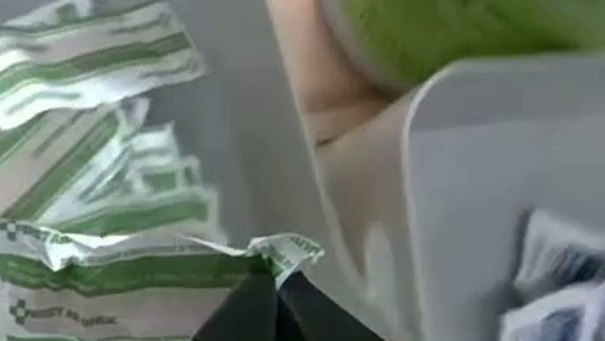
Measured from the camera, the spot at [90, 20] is 0.187 m away.
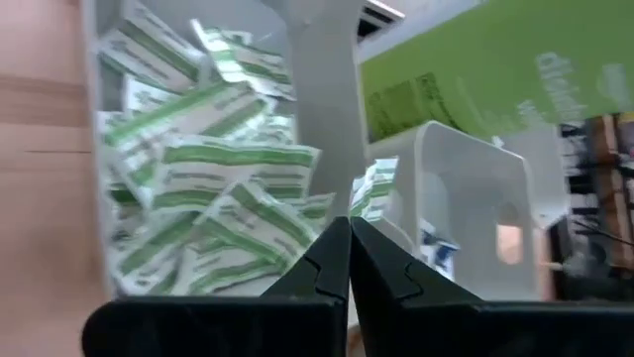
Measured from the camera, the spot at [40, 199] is 0.133 m away.
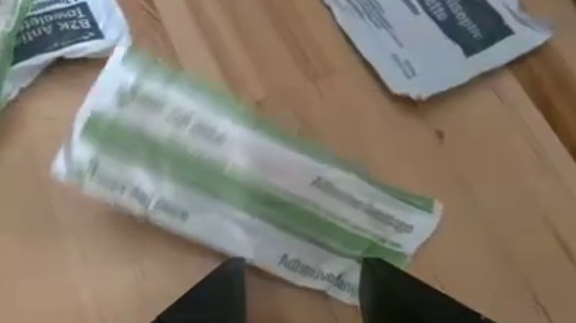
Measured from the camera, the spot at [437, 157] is 0.130 m away.
